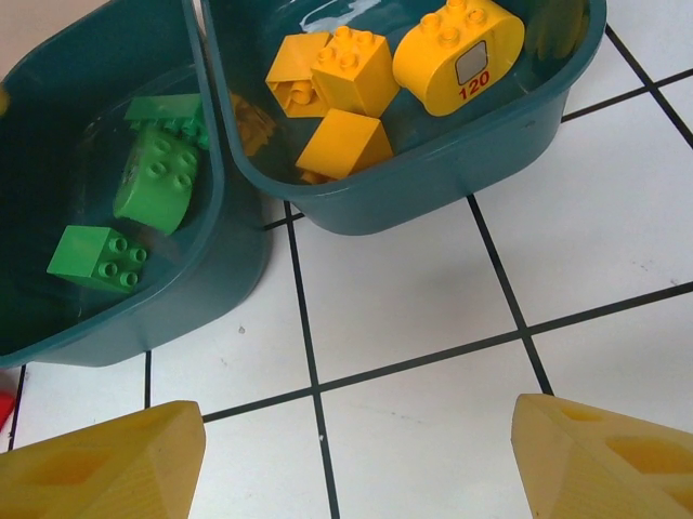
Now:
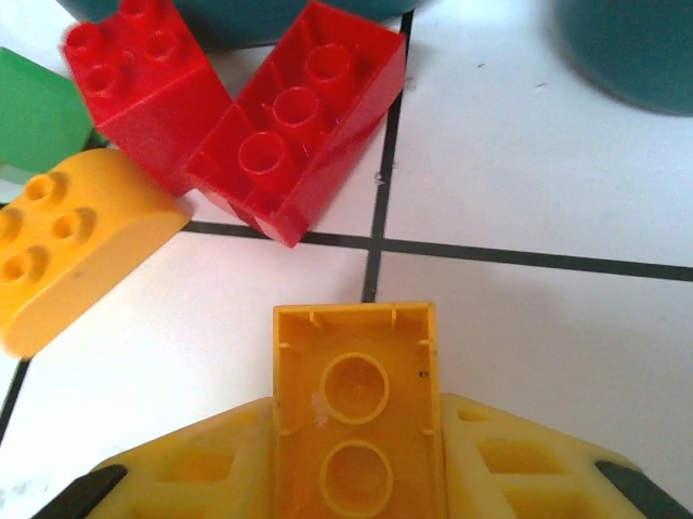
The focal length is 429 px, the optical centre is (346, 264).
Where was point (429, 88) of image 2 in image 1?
[34, 375]
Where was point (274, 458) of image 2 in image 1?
on the gripper
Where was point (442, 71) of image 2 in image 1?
[39, 364]
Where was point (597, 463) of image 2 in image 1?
on the gripper
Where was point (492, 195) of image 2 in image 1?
[52, 427]
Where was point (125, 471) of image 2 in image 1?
on the gripper
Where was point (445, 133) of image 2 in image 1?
[38, 399]
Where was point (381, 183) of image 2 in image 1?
[11, 437]
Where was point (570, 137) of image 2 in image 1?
[84, 383]
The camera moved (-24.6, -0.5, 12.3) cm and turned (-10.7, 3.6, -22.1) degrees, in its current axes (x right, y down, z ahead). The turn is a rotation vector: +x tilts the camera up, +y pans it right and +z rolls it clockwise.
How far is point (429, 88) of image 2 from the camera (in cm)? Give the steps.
Match in image 1: (34, 375)
Lens distortion: small
Without the rotation = (34, 375) rotated by (10.7, -3.6, 22.1) degrees = (-12, 163)
Shift in x = -12 - 429 = -441 px
Pixels from centre = -12 - 346 = -358 px
Depth = (focal length × move right - pixels from centre × move ahead) / shift = (429 × (-24.6) - (-358) × 12.3) / (-441) = (-10553.4 - (-4403.4)) / (-441) = -6150 / (-441) = 13.9 cm
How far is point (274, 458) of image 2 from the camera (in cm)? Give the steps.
Match in image 1: it moves with the camera, so can't triangulate
Depth ≈ 6.7 cm
